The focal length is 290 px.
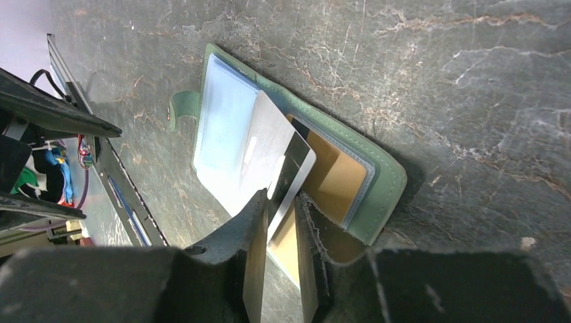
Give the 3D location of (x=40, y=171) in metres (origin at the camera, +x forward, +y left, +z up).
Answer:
(0.836, 0.706, -0.027)

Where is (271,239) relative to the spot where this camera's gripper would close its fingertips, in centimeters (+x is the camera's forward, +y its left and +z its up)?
(2.6, 0.6, -2.9)

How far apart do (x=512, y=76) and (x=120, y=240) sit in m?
0.597

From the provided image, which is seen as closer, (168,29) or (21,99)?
(21,99)

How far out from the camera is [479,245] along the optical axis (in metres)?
0.104

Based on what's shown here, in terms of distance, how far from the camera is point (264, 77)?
16.7 cm

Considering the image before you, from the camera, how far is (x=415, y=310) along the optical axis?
0.030 meters

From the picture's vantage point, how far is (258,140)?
0.163 m

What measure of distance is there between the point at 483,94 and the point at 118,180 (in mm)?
495

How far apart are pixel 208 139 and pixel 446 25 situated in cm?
15.8

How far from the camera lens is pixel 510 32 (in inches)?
3.39

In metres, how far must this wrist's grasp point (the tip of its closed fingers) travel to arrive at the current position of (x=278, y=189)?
0.006

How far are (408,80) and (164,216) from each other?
0.311m

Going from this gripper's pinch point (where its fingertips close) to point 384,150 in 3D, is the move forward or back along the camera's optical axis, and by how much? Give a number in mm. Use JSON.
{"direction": "back", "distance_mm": 28}

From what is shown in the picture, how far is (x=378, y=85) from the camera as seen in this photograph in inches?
4.70

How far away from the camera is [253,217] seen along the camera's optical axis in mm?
104

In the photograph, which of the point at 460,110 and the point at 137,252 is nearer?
the point at 137,252

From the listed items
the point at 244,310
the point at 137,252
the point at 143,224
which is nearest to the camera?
the point at 137,252

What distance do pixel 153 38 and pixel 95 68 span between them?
240mm

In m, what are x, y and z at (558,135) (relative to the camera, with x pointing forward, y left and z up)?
(0.083, -0.079, 0.008)

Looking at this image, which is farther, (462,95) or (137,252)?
(462,95)

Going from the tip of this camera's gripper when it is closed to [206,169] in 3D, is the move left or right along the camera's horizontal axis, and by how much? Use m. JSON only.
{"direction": "left", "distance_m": 0.057}

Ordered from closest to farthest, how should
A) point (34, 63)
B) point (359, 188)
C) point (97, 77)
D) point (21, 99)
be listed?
1. point (359, 188)
2. point (21, 99)
3. point (97, 77)
4. point (34, 63)

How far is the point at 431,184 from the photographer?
0.112m

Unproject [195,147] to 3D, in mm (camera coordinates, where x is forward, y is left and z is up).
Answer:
(225, 68, 11)

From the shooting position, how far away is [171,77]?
255 mm

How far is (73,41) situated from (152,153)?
0.352 meters
